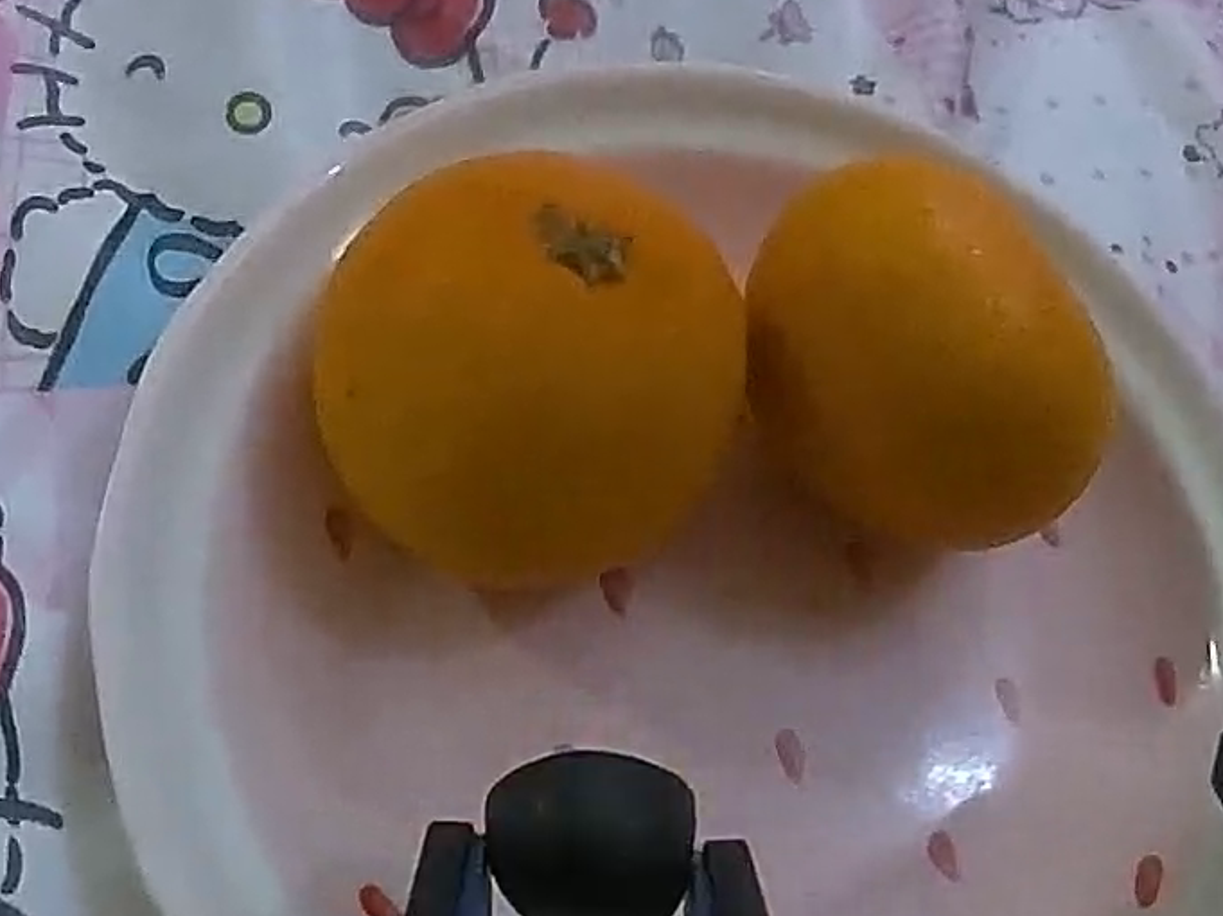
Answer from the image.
<question>Suppose the lens faces south horizontally: is the pink plate seen at column 956, row 764 more to the east or west of the image centre?</question>
<answer>West</answer>
<question>Which vertical rule-of-thirds line is the pink plate seen at column 956, row 764 nearer to: left or right?</question>
<answer>Right</answer>
